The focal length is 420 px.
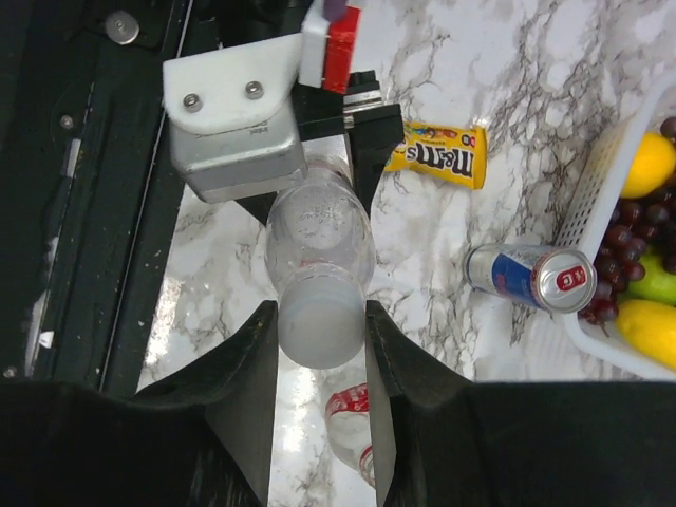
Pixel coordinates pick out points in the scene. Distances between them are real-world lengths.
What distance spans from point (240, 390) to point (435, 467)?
48 millimetres

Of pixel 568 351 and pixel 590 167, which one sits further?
pixel 568 351

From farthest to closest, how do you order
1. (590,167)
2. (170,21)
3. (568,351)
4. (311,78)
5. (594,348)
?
(568,351) → (590,167) → (170,21) → (594,348) → (311,78)

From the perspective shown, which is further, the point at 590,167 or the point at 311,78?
the point at 590,167

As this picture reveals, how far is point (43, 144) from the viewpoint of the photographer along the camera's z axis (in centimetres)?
37.9

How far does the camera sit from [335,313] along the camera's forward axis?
5.50 inches

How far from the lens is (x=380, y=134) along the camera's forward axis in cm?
18.8

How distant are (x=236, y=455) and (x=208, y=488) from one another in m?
0.015

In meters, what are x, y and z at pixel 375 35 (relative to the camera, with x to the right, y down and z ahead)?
(0.035, -0.225, 0.420)

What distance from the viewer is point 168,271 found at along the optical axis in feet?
1.325

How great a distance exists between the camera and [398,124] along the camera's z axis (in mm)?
186

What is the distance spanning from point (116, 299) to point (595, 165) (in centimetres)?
50.4

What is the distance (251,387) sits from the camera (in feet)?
0.327

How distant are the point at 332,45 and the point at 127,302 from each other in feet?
1.222

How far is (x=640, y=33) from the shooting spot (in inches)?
18.20

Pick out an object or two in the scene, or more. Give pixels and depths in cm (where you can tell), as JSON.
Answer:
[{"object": "taller clear bottle", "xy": [317, 227]}, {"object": "whitish cap", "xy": [322, 330], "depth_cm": 14.0}, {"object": "yellow candy bag", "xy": [438, 154], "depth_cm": 41.0}, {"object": "silver-blue soda can", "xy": [528, 277], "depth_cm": 32.4}]

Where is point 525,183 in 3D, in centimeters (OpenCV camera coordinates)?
(20.2, -7.9, 45.2)

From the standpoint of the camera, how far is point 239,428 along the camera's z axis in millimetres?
89
